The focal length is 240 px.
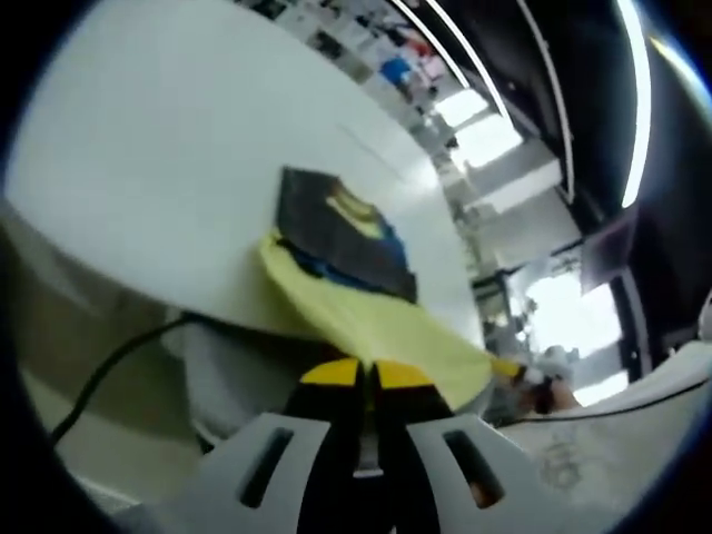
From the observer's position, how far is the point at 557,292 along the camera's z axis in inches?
137.70

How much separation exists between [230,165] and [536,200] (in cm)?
595.9

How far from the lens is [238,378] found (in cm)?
19.5

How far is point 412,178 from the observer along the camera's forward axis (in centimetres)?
88.5

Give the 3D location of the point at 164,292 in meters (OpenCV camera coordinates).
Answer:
(-0.198, 0.031, 0.168)

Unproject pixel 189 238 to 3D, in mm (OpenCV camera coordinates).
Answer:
(-195, -24, 209)

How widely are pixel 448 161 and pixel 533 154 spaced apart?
8.195 feet

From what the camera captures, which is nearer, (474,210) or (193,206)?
(193,206)

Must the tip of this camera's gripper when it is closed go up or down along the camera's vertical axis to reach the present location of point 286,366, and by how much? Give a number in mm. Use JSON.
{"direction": "down", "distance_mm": 73}

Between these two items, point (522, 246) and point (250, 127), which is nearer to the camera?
point (250, 127)

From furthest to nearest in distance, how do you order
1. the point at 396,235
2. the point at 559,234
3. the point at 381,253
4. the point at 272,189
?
1. the point at 559,234
2. the point at 396,235
3. the point at 381,253
4. the point at 272,189

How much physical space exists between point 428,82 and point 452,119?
2.692 m

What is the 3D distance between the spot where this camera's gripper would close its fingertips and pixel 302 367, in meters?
0.174

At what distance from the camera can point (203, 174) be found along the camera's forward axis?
243mm

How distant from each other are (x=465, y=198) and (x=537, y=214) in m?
2.091

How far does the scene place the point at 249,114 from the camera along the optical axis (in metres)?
0.343

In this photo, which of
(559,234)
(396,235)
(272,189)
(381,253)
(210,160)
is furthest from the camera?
(559,234)

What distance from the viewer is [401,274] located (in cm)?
48.5

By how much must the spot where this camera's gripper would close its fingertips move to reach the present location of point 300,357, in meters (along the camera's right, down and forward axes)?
(-0.076, 0.069, 0.141)

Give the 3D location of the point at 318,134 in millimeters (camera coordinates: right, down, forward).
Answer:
(-110, -296, 494)

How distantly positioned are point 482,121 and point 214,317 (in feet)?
25.019

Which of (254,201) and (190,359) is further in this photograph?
(254,201)

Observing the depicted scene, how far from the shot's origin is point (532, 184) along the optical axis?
367.8 cm

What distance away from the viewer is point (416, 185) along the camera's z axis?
89.9cm

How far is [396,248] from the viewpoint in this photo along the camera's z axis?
0.524m

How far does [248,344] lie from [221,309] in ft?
0.154

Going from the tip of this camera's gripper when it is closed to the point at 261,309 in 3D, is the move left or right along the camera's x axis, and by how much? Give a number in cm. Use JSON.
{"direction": "left", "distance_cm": 11.7}
